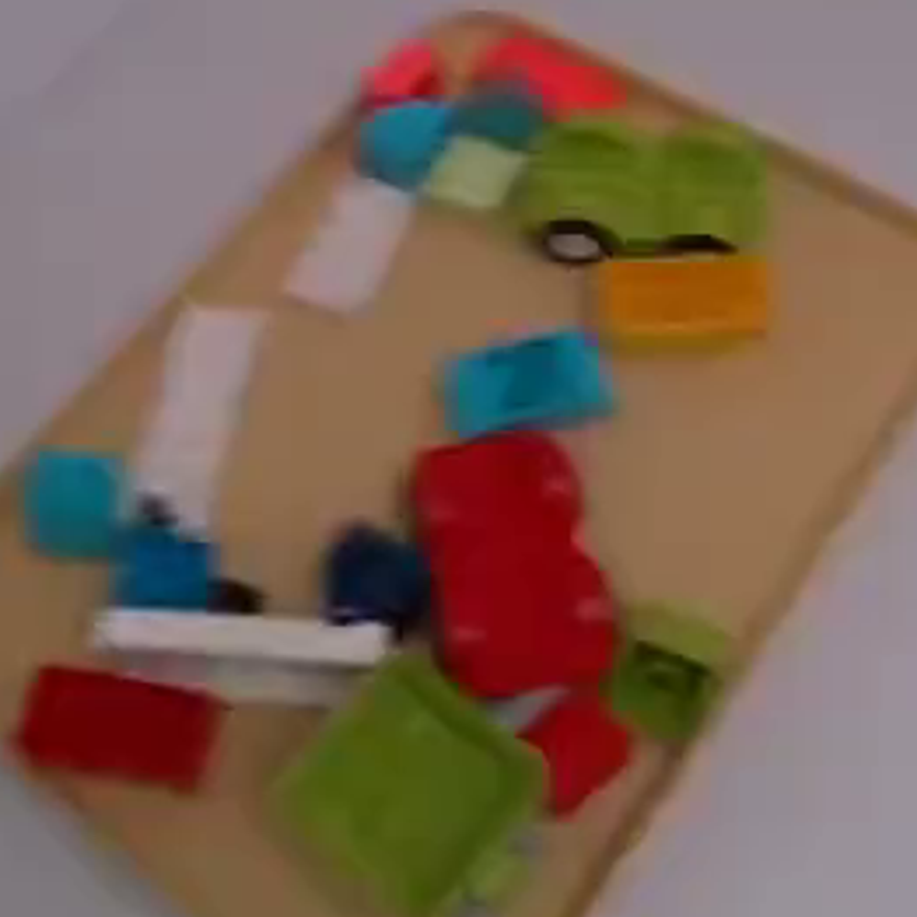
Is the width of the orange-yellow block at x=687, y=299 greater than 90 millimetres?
No.

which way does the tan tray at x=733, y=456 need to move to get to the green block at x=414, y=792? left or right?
left

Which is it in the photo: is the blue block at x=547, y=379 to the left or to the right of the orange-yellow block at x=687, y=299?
left

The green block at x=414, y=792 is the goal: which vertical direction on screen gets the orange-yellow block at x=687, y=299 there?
down

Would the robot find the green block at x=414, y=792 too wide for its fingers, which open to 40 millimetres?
Yes.

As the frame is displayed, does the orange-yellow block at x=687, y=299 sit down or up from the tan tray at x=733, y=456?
up

